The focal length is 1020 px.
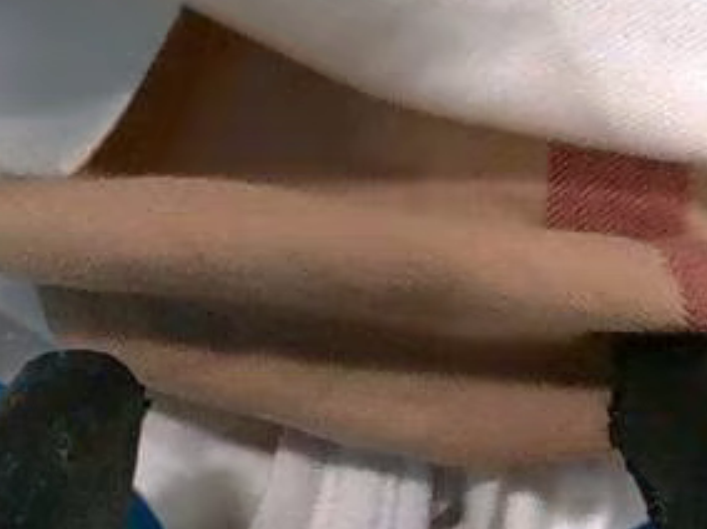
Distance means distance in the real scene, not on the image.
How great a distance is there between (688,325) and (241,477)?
0.191ft

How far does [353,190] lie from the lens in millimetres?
106

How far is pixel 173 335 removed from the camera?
108 mm

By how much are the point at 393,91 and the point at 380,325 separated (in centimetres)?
2.4

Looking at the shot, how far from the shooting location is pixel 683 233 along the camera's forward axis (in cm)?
10.2

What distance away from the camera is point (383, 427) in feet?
0.360

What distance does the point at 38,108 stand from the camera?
104 millimetres

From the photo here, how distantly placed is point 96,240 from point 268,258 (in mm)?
17

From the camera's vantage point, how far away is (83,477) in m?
0.081

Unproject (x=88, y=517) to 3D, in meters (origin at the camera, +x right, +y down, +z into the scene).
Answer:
(-0.022, 0.021, 0.081)

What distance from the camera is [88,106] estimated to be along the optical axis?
10.2 cm

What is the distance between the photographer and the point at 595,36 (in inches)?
3.60

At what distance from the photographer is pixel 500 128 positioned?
0.098 m

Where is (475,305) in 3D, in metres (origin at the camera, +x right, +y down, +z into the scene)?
(0.012, 0.004, 0.096)

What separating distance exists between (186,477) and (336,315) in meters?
0.037

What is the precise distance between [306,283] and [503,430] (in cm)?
3.1

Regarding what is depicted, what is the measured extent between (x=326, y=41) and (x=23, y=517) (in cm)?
4.7

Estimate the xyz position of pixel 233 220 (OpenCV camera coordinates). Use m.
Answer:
(-0.011, -0.004, 0.094)
